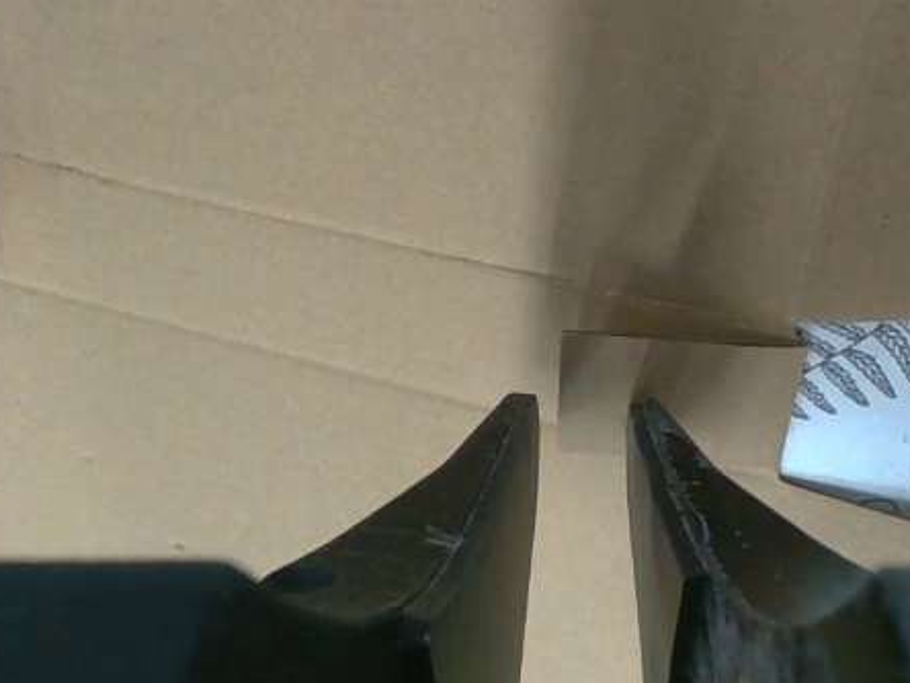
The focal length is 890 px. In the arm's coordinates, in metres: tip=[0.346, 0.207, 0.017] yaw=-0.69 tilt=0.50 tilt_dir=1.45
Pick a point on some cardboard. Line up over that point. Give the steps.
Cardboard: pixel (363, 95)
Going straight down, the gripper lands at: (597, 387)
Gap right in the picture ≈ -0.039 m
Gap up in the picture ≈ 0.049 m
Picture right, in the arm's axes = (cos(yaw), sin(yaw)) = (cos(-0.69), sin(-0.69)) = (0.771, -0.637)
Picture up, in the arm's axes = (-sin(yaw), cos(yaw)) = (0.637, 0.771)
Move = gap right × picture right + gap up × picture up = -0.039 × (0.771, -0.637) + 0.049 × (0.637, 0.771) = (0.001, 0.063) m
New position = tip + move = (0.346, 0.207) + (0.001, 0.063) = (0.347, 0.270) m
Distance to move = √(0.001² + 0.063²) = 0.063 m
Lined up already (within 0.02 m)? 0.063 ≥ 0.02, so no
